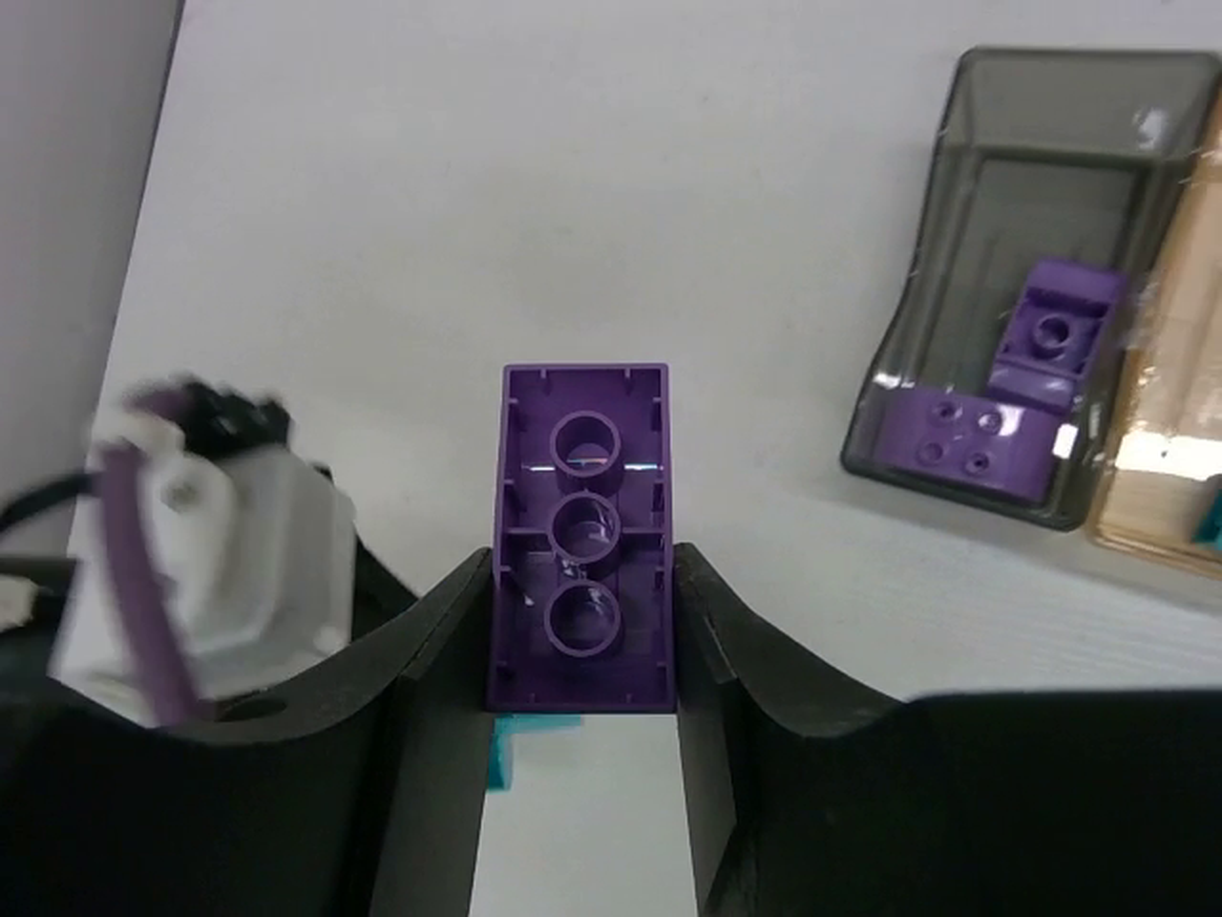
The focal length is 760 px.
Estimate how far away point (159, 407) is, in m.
0.147
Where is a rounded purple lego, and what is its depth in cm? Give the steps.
Location: (583, 625)
Endpoints: (583, 581), (583, 658)
Size in the image = 658 - 581 = 77 px
True size: about 1.3 cm
Depth = focal length * true size / size in the image = 760 * 1.3 / 77 = 12.8 cm
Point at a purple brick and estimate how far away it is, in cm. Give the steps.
Location: (940, 434)
Endpoints: (884, 419), (1054, 461)
Size in the image = sqrt((1054 - 884)^2 + (461 - 419)^2) = 175 px
True size: about 6.1 cm
Depth = focal length * true size / size in the image = 760 * 6.1 / 175 = 26.5 cm
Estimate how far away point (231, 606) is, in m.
0.134
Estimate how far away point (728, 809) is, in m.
0.071
